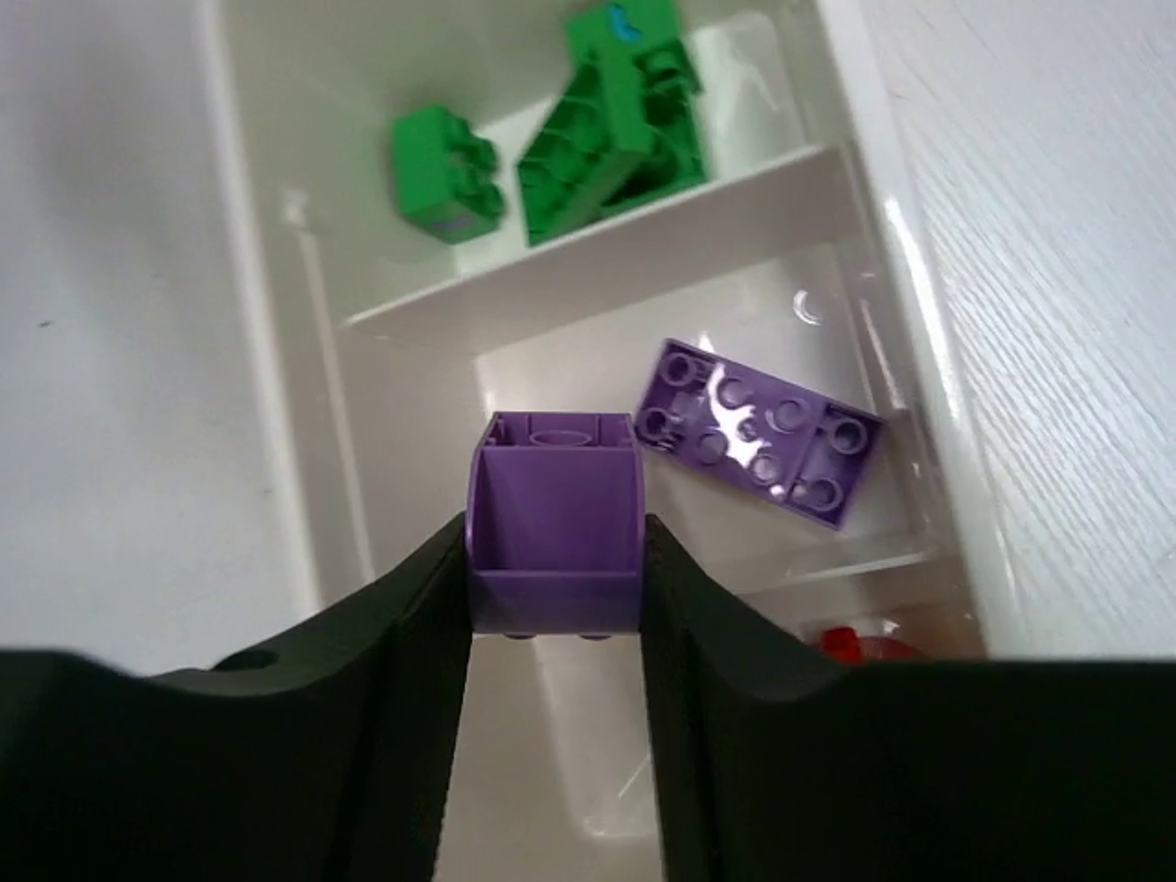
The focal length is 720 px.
Query: Suppose the robot wants the purple brick at (781, 441) dead centre in its view. Should it rotate the camera left or right?
[1] right [2] left
Result: [1]
Query: An instruction says 'move ___ from the purple brick at (781, 441) to reach the green lego at (443, 166)' in the camera's view. Which word would make it wrong, left or right?
[1] right [2] left
Result: [1]
Query: To crop the purple brick at (781, 441) out of the photo while keeping the green lego at (443, 166), which edge should you trim from: bottom or top?
[1] bottom [2] top
Result: [1]
